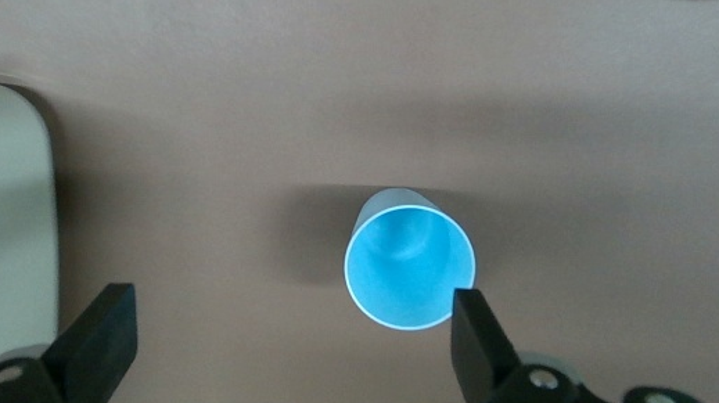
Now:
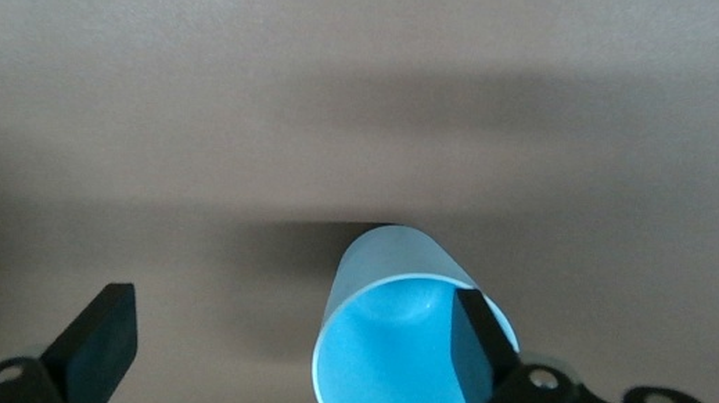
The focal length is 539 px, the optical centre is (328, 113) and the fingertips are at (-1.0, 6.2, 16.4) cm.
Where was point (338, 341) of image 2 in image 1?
[359, 255]
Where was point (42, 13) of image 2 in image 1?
[159, 36]
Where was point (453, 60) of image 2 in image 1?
[442, 76]
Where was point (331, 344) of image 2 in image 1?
[355, 255]
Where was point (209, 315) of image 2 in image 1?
[267, 249]
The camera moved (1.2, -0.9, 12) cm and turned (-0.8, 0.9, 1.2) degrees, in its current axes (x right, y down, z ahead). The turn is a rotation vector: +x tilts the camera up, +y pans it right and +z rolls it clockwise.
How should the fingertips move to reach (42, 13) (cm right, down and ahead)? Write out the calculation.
In image 1: (159, 36)
Lens distortion: small
With the camera's turn undone = (159, 36) rotated by (0.8, -0.9, -1.2) degrees = (148, 32)
Parallax in x = 148 - 42 = 106 px
Pixels from centre = 148 - 328 = -180 px
Depth = (focal length * move right - pixels from centre * move ahead) / parallax = (539 * 1.2 - (-180) * 12) / 106 = (646.8 - (-2160)) / 106 = 2806.8 / 106 = 26.5 cm
Right of the camera ≈ -14.2 cm
Down from the camera ≈ -5.0 cm
From the fingertips = (right, down, depth) - fingertips = (-14.2, -5.0, 26.5) - (-1.0, 6.2, 16.4) = (-13.2, -11.2, 10.1) cm
Between the fingers? no
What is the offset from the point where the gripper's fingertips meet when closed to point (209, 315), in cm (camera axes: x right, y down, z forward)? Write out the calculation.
In image 1: (267, 249)
Lens distortion: small
With the camera's turn undone = (267, 249) rotated by (0.8, -0.9, -1.2) degrees = (261, 243)
Parallax in y = 243 - 315 = -72 px
Pixels from centre = 243 - 113 = 130 px
Depth = (focal length * move down - pixels from centre * move ahead) / parallax = (539 * (-0.9) - 130 * 12) / (-72) = (-485.1 - 1560) / (-72) = -2045.1 / (-72) = 28.4 cm
Right of the camera = (x - centre x) * depth / focal length = (209 - 328) * 28.4 / 539 = -6.3 cm
Down from the camera = (y - centre y) * depth / focal length = (315 - 113) * 28.4 / 539 = 10.6 cm
From the fingertips = (right, down, depth) - fingertips = (-6.3, 10.6, 28.4) - (-1.0, 6.2, 16.4) = (-5.3, 4.4, 12.0) cm
Between the fingers? no
